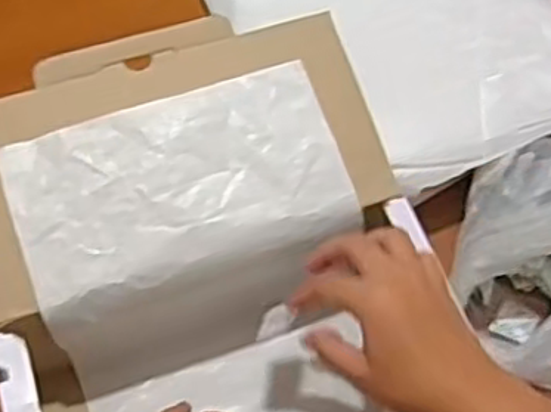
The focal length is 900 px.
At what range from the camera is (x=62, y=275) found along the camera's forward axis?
0.570 metres

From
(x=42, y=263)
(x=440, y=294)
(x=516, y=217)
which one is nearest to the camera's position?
(x=440, y=294)

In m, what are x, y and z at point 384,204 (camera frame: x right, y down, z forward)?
(0.073, -0.001, 0.595)

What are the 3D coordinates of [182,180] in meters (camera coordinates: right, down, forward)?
(-0.061, -0.017, 0.592)

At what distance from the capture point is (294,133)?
0.609 m

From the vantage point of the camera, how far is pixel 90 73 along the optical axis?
2.022 ft

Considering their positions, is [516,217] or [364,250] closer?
[364,250]

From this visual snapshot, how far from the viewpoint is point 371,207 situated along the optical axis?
599 mm

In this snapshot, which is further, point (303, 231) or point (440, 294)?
point (303, 231)

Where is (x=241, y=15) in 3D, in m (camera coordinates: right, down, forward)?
(-0.031, -0.173, 0.813)

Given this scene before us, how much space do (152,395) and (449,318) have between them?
244mm

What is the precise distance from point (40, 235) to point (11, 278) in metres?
0.032

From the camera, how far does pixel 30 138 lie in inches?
23.47

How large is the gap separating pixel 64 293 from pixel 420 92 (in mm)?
350

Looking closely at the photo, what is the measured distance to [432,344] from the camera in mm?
478

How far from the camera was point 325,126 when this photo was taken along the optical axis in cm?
61.1

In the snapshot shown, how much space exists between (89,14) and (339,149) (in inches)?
14.06

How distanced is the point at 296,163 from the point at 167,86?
104 mm

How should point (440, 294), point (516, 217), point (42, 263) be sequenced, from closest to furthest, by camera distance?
1. point (440, 294)
2. point (42, 263)
3. point (516, 217)

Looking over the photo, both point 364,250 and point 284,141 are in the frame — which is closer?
point 364,250

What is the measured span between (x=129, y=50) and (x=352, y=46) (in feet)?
0.798

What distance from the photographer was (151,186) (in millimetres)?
589

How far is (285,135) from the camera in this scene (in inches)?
23.96
